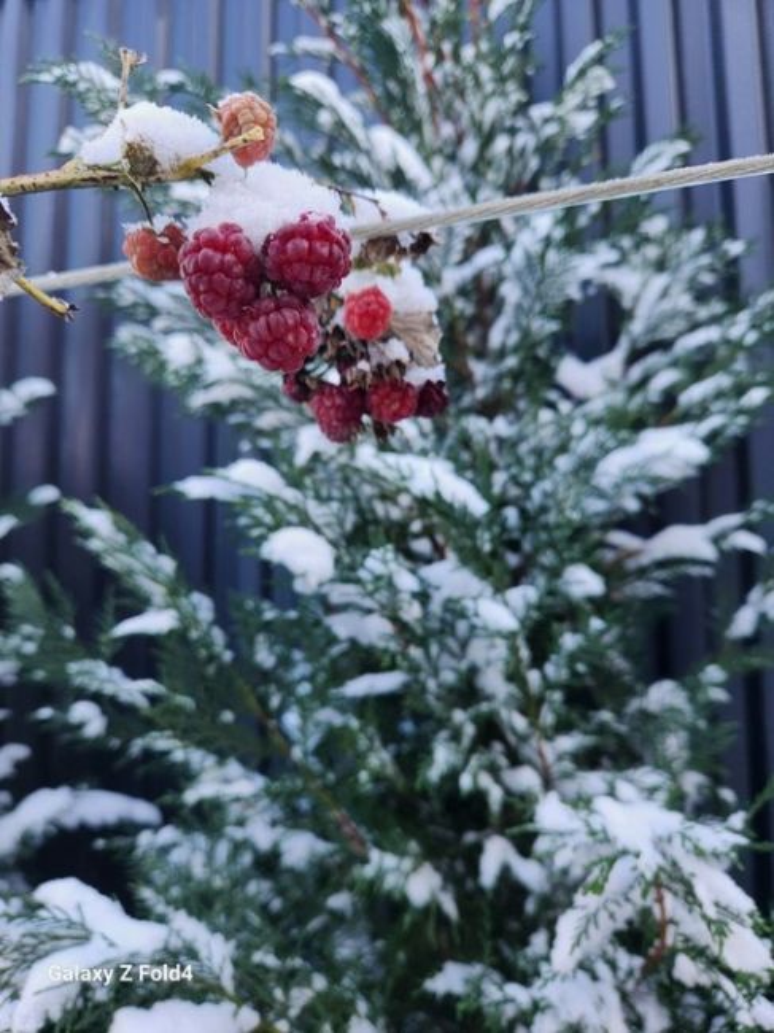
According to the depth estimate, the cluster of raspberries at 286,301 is 34.8 centimetres from the camera.
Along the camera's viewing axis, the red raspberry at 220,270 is 34.2 centimetres out.
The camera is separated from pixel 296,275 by 34.2 centimetres.
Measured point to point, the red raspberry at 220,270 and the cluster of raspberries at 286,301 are 1.7 centimetres apart.
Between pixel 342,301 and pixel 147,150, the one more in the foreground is pixel 147,150.
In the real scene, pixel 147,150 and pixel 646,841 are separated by 26.4 centimetres, point to point.
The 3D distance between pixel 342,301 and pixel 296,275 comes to 6.1 centimetres.
